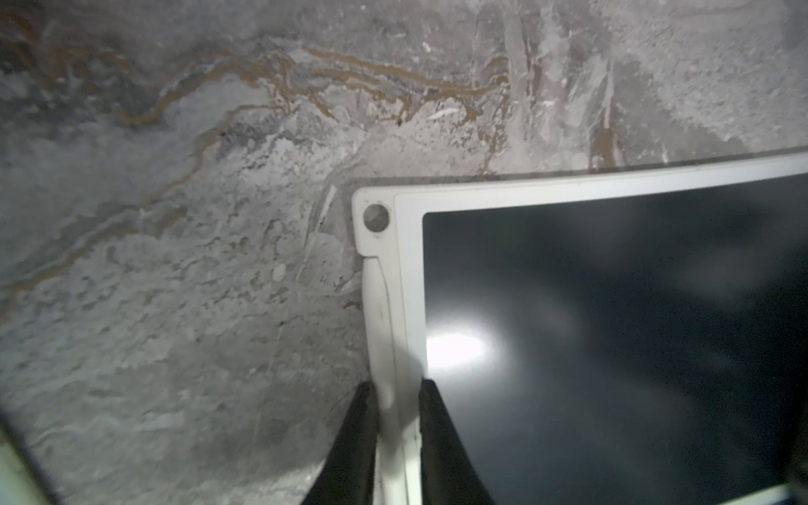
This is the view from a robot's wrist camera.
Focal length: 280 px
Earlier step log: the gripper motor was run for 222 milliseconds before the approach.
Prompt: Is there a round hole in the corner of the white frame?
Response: Yes, there is a round hole in the corner.

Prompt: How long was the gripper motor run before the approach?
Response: 222 milliseconds

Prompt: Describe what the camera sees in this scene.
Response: A flat device or board with a white border and a glossy dark panel lies on a grey, stone-patterned surface with brown veins. A slim white stick-like piece runs along its left edge, and dark gripper fingertips reach in from the bottom of the view.

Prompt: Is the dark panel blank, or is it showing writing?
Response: Blank

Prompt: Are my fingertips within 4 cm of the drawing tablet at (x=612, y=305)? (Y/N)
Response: N

